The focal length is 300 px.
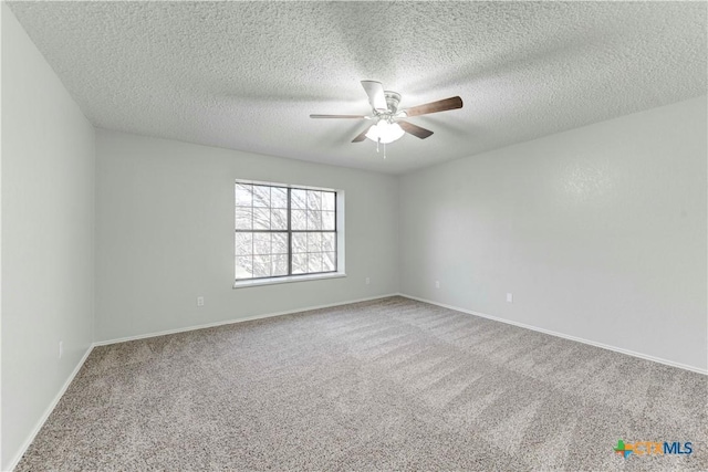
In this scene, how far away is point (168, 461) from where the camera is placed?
1559 mm

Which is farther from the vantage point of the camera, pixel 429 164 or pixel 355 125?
pixel 429 164

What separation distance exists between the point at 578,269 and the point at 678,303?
0.80 m

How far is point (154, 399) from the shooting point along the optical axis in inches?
84.3

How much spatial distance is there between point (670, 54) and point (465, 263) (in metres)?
3.05

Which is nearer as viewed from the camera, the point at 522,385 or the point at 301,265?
the point at 522,385

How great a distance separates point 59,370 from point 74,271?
818 millimetres

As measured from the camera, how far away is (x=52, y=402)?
79.7 inches

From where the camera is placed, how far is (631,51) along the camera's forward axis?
1876 mm

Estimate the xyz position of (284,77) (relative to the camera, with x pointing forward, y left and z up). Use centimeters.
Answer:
(218, 51, 116)

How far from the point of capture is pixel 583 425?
1.85 meters

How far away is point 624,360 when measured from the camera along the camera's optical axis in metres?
2.78

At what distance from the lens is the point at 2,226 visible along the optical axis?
1472mm

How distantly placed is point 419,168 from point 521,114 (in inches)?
90.4

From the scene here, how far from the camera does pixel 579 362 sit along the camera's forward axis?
2762 millimetres

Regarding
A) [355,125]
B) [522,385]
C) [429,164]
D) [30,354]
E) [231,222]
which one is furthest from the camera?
[429,164]

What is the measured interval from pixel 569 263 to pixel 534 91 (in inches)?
79.7

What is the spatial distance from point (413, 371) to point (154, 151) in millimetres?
3696

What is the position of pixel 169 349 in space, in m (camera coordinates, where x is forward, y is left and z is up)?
(3.05, 1.90, -1.17)

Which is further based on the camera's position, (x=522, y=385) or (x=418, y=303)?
(x=418, y=303)

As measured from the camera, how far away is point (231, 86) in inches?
91.2

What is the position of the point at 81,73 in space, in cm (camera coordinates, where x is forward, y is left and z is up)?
(212, 195, 116)

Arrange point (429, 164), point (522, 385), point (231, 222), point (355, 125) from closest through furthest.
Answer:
point (522, 385)
point (355, 125)
point (231, 222)
point (429, 164)
